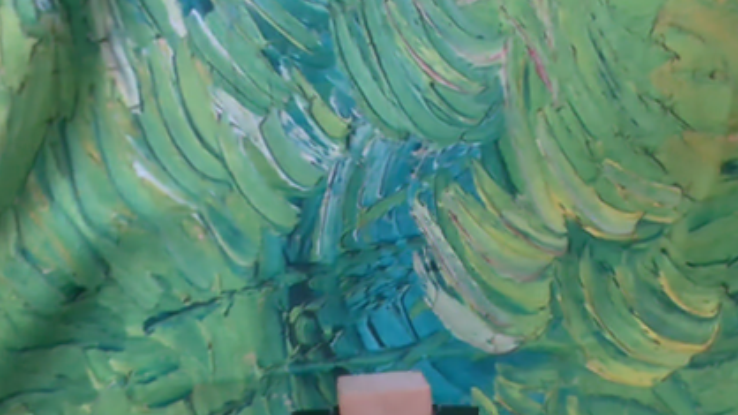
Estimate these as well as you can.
The spot at pixel [385, 83] has a depth from the camera of 28.1 cm.
Along the camera's viewing axis, the spot at pixel [115, 75] is 27.6 cm out.
As the crow flies, the spot at pixel [212, 412] to the spot at pixel [115, 75] is 12.0 cm.
In this image, the depth of the spot at pixel [73, 195] is roughly 27.2 cm.
Relative to the camera, the spot at pixel [142, 290] sits at a depth of 27.7 cm.
The camera sees the spot at pixel [481, 398] at a depth of 28.2 cm.
Measured point to point, the spot at pixel [733, 188] and the spot at pixel [142, 290] are 21.4 cm apart.
